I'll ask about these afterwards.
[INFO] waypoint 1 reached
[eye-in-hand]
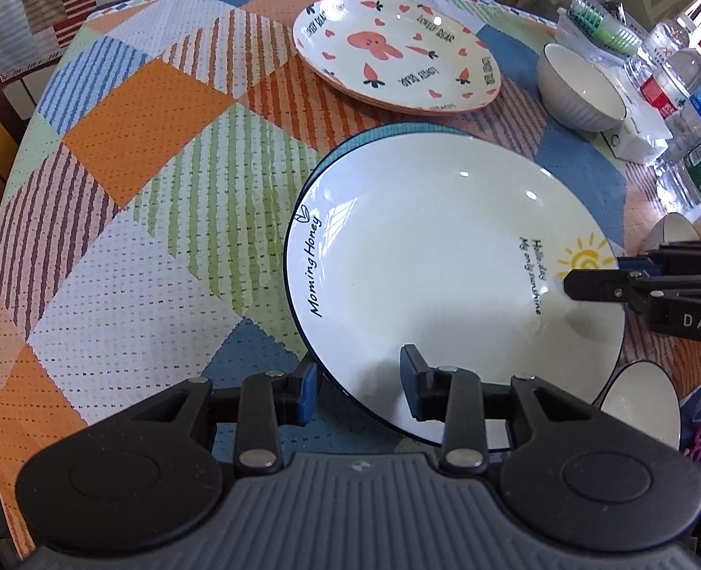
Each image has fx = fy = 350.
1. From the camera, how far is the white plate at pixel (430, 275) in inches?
About 7.6 inches.
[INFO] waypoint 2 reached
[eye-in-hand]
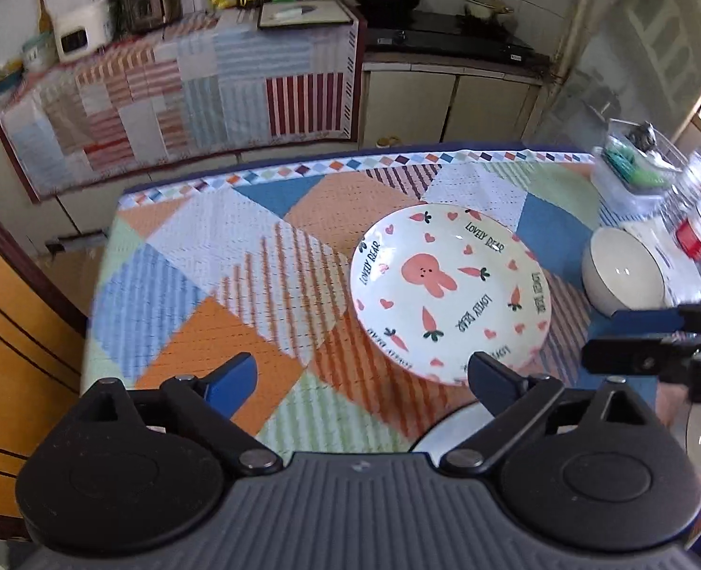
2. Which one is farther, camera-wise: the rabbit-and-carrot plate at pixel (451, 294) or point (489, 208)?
Point (489, 208).
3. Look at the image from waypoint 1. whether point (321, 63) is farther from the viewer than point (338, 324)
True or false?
True.
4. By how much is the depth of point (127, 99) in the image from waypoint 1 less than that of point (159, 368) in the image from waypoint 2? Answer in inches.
2.2 inches.
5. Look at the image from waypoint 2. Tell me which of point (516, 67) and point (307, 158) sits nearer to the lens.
Point (307, 158).
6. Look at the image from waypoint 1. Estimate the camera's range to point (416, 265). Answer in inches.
About 7.6 inches.
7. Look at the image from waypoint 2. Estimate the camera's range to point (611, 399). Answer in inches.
About 2.9 inches.
